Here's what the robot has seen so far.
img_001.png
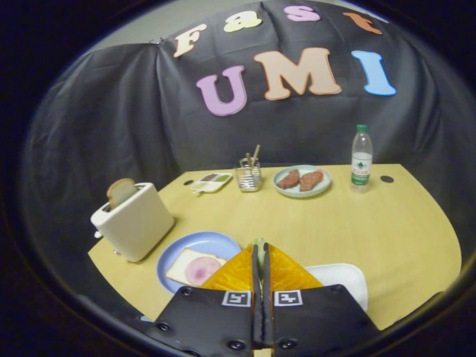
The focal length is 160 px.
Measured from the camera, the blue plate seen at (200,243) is 360 millimeters away.
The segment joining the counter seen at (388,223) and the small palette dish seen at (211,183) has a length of 651 millimeters.
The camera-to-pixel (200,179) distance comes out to 753 millimeters.
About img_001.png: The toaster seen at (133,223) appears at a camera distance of 335 millimeters.
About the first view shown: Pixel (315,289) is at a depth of 57 millimeters.
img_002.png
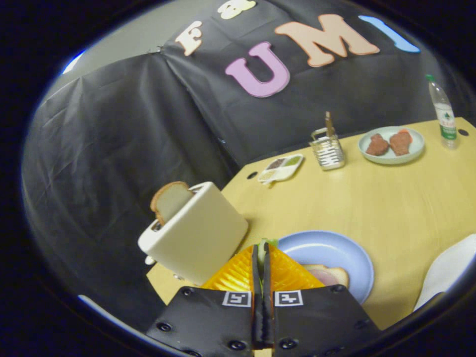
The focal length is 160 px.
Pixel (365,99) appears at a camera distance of 418 millimeters.
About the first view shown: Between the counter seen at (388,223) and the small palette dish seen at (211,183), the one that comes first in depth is the counter.
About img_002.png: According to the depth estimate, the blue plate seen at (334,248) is 185 millimeters from the camera.
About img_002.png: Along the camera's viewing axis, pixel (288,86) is 590 millimeters out.
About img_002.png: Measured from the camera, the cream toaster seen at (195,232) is 275 millimeters away.
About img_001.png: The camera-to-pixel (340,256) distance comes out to 237 millimeters.
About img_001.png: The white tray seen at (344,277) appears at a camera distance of 177 millimeters.
